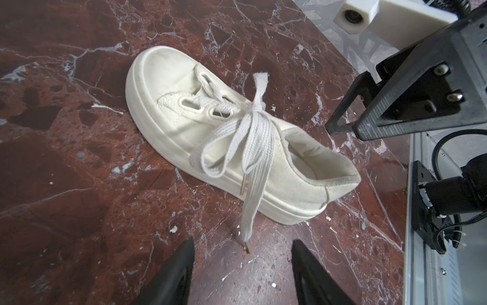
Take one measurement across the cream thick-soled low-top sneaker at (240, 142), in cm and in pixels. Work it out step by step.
Actual size ~ 22.4 cm
Edges: (150, 48), (312, 217)
Apparent size = sqrt((312 - 150)**2 + (217 - 48)**2) = 234 px
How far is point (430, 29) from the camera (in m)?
0.14
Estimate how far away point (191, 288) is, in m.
0.15
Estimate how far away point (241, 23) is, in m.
0.35
